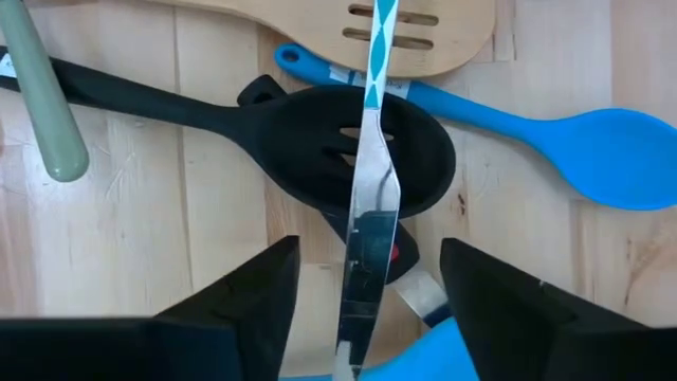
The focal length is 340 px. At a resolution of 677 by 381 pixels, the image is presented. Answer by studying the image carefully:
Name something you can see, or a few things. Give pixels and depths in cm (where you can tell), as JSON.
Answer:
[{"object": "blue spoon", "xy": [592, 148], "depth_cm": 15.6}, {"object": "knife", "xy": [364, 229], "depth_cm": 12.5}, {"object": "black slotted spoon", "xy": [316, 143], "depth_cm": 15.2}, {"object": "wooden slotted turner", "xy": [364, 25]}]

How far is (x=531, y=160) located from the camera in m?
0.170

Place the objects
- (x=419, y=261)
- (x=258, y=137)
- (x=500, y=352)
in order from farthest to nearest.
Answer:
(x=419, y=261) → (x=258, y=137) → (x=500, y=352)

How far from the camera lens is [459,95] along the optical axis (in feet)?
0.564

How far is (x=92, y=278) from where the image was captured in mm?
194

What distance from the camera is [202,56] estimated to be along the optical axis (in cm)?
18.3

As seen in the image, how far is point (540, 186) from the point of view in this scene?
0.559 feet

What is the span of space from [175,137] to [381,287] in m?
0.137

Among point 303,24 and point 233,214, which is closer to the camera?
point 303,24

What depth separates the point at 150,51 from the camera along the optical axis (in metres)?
0.185

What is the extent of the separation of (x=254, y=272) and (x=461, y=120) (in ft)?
0.419

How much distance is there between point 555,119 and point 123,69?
22.8 cm

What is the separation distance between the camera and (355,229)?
0.125m

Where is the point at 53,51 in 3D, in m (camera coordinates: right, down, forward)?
(-0.159, -0.078, 0.190)

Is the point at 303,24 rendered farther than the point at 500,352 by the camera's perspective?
Yes

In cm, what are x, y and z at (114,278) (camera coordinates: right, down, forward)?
(-12.7, 4.9, 19.3)

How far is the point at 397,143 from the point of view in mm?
147

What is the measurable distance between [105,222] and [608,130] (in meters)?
0.261
